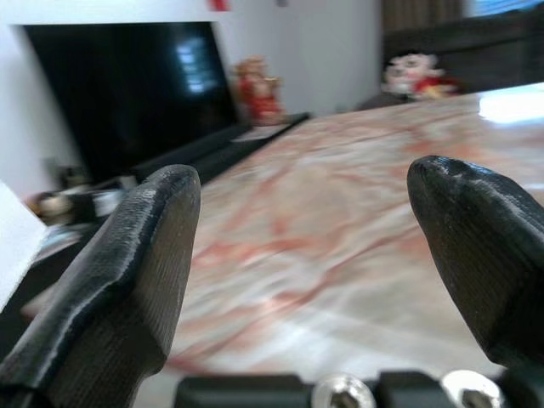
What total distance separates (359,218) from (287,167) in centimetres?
26.8

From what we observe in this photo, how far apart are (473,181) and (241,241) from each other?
0.34 metres

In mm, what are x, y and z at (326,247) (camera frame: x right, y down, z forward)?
(61, 47, 341)

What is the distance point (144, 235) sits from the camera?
0.201ft

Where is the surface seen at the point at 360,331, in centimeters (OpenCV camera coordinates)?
(6.3, 8.6, 22.4)

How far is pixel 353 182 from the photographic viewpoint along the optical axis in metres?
0.48

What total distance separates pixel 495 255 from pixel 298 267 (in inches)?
10.02

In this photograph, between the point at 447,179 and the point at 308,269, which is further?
the point at 308,269

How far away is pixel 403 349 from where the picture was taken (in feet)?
0.67

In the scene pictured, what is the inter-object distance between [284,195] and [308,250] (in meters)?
0.17

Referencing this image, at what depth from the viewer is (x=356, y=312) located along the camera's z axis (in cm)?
24.0

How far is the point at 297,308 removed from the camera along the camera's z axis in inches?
10.30

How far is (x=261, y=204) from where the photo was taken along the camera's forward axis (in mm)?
494

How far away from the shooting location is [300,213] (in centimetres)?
43.2

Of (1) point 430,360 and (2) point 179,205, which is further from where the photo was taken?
(1) point 430,360

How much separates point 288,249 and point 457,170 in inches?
11.13

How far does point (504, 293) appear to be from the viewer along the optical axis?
0.06 m

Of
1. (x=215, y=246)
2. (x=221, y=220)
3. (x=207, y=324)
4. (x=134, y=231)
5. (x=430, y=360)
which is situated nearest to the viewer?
(x=134, y=231)

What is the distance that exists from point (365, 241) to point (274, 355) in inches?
6.07

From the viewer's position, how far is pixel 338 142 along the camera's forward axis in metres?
0.70

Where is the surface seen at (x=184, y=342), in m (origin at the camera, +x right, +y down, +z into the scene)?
(-0.062, 0.109, 0.262)

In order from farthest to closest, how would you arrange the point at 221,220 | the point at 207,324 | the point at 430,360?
the point at 221,220 → the point at 207,324 → the point at 430,360
